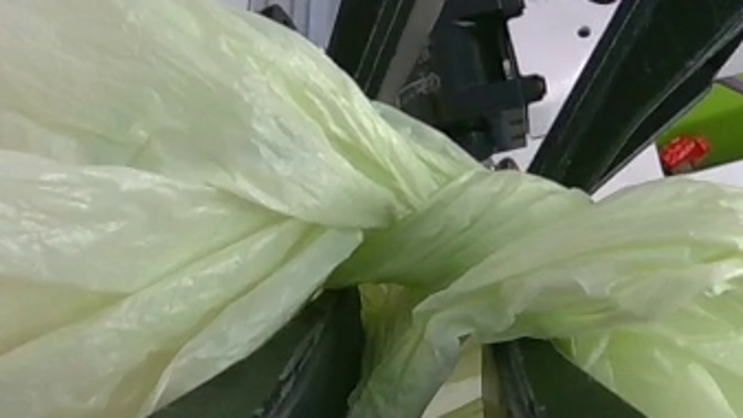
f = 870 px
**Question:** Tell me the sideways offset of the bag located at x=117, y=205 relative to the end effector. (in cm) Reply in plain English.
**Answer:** Maybe 3.9 cm left.

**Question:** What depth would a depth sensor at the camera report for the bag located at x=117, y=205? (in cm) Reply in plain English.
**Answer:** 11.4 cm from the camera.

